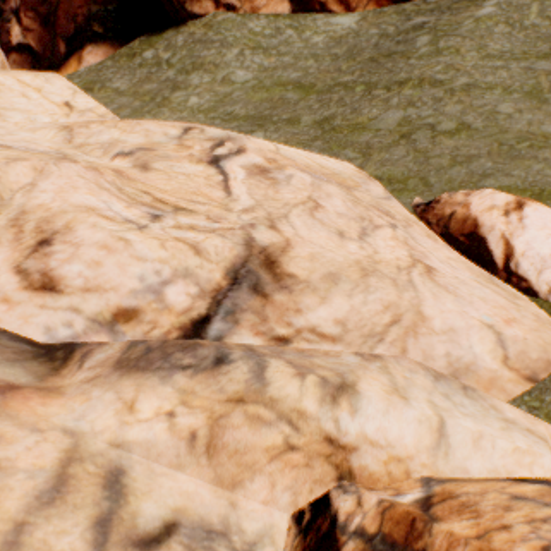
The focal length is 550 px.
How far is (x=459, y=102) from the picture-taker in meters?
17.4

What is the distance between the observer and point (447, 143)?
1544 cm

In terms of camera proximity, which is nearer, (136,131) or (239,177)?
(239,177)

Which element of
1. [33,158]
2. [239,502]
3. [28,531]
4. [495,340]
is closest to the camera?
[28,531]

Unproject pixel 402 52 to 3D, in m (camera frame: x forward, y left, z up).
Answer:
(22.78, -5.37, 9.48)

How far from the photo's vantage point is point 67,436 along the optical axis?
5.55 meters

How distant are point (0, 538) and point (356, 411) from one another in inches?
133

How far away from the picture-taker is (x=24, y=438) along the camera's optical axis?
526 cm

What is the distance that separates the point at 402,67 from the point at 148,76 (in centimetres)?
1325

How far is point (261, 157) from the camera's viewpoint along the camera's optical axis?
12131 mm

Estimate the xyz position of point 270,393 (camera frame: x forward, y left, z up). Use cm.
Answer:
(582, 5, -123)

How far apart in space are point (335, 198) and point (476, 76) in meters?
11.0

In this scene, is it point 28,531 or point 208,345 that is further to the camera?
point 208,345

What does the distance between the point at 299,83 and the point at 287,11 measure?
9206 mm

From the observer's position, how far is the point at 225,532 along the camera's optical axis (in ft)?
17.3

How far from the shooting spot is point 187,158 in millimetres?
11665

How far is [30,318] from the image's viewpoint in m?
7.90

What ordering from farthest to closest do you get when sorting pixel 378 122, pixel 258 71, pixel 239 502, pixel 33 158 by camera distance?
1. pixel 258 71
2. pixel 378 122
3. pixel 33 158
4. pixel 239 502

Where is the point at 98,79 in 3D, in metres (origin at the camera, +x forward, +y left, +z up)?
(28.53, 9.30, 10.35)

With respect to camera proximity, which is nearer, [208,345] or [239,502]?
[239,502]

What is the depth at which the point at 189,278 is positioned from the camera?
27.9ft

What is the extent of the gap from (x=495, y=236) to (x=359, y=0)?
77.5 feet

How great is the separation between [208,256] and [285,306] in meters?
1.45
